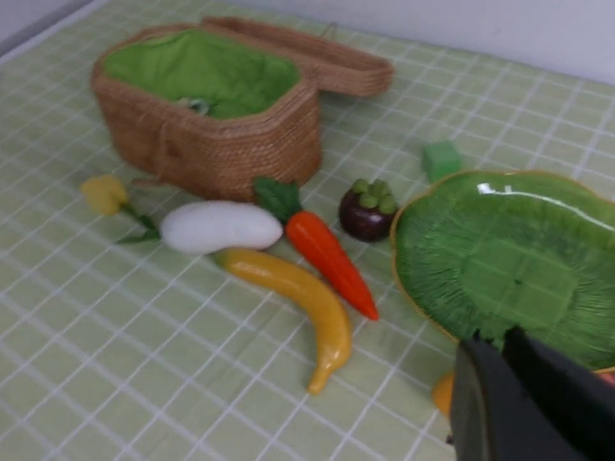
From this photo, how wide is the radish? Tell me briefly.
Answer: About 50 mm, judging by the image.
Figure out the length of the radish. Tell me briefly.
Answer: I'd put the radish at 124 mm.
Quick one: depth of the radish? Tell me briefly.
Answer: The camera is 589 mm from the radish.
